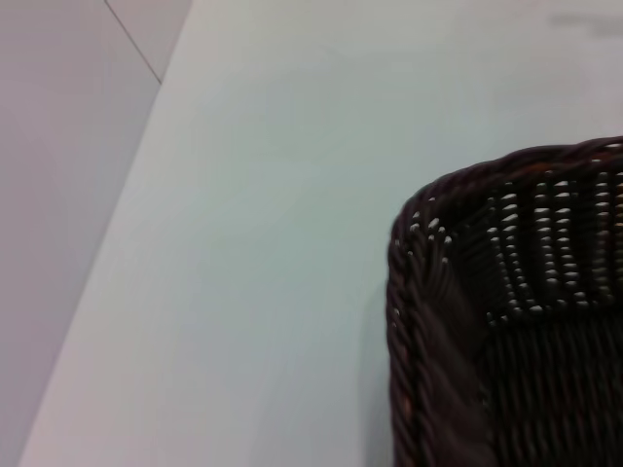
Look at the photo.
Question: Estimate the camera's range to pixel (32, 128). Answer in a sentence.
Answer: I'd estimate 428 millimeters.

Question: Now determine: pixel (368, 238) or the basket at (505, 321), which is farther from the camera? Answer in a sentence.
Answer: Pixel (368, 238) is further.

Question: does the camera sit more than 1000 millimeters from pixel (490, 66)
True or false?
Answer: False

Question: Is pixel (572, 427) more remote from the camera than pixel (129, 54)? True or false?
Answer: False

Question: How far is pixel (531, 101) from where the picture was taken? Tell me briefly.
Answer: About 475 millimeters.

